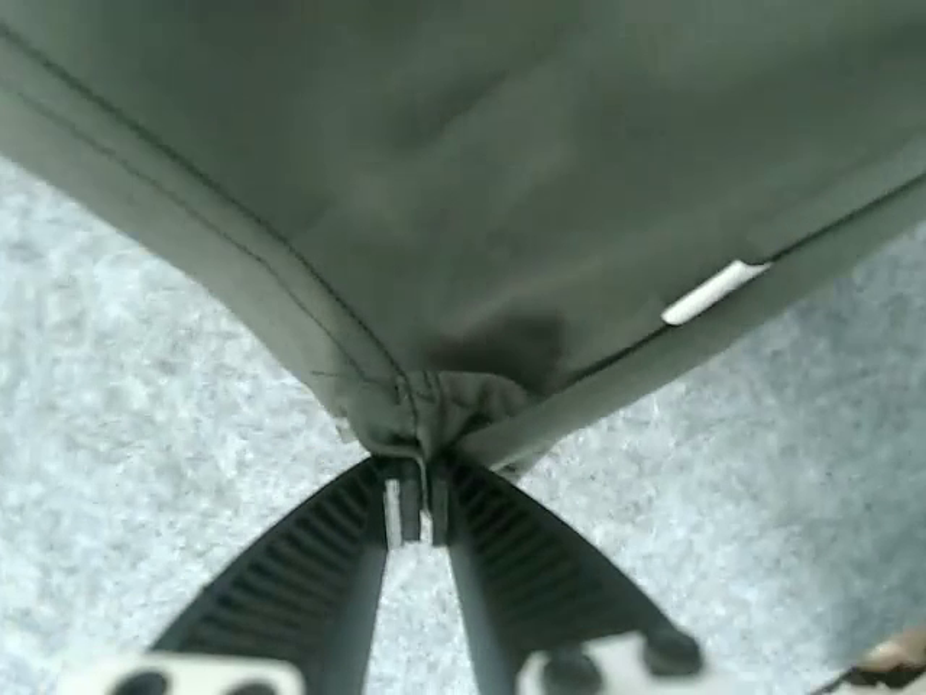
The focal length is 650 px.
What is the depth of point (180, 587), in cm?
18.9
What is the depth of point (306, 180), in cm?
13.9
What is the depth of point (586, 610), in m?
0.09
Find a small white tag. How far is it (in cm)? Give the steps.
Pixel: (738, 274)
Edges: (666, 320), (750, 265)
Span in the image = sqrt((750 - 666)^2 + (320 - 265)^2) = 100 px
Physical span: about 2.2 cm
Distance = focal length * physical span / span in the image = 650 * 2.2 / 100 = 14.3 cm
